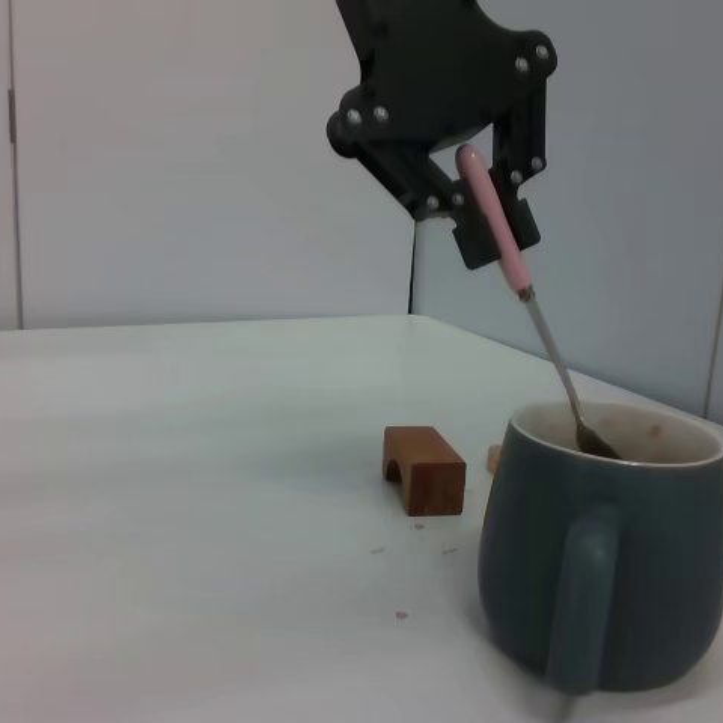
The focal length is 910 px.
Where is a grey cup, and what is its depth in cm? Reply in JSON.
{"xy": [606, 573], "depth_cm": 29.2}
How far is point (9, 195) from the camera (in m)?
0.804
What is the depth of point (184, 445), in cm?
55.6
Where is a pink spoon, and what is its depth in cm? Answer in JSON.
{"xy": [515, 271], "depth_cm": 36.5}
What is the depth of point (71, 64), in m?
0.798
